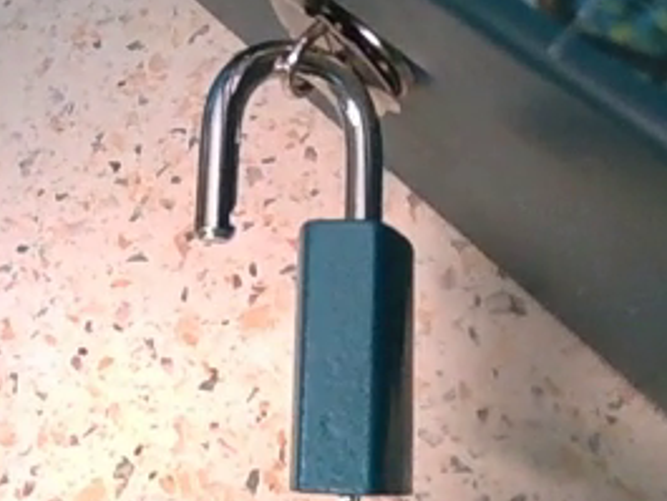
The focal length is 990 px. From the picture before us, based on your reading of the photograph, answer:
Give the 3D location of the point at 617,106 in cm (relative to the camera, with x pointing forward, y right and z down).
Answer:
(6.4, 1.9, -0.9)

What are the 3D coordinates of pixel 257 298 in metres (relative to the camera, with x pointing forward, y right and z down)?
(0.150, -0.011, 0.007)

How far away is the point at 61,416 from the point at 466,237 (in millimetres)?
68

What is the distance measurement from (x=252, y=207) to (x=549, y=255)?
62mm

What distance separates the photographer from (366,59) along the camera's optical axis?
3.97 inches

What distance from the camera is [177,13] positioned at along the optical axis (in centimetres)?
18.4

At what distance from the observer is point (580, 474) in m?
0.122

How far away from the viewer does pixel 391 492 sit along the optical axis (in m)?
0.086

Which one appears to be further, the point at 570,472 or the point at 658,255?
the point at 570,472

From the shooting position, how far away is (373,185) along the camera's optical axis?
0.097m

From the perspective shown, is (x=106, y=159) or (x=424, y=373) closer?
(x=424, y=373)

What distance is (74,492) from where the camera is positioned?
14.6 centimetres

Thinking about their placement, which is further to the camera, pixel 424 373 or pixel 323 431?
pixel 424 373

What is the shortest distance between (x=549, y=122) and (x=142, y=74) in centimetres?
11.9

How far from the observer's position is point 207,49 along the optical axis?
17.7 cm

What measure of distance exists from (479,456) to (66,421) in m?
0.064

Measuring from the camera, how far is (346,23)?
0.326 ft

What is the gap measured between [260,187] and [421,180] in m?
0.034

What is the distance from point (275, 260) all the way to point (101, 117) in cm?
5.0

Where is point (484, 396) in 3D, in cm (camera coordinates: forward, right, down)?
(13.0, 2.0, 1.9)

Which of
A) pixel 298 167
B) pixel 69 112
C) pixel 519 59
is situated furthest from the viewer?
pixel 69 112

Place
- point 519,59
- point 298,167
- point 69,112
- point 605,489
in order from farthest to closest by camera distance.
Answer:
point 69,112
point 298,167
point 605,489
point 519,59

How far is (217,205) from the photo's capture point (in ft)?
0.322
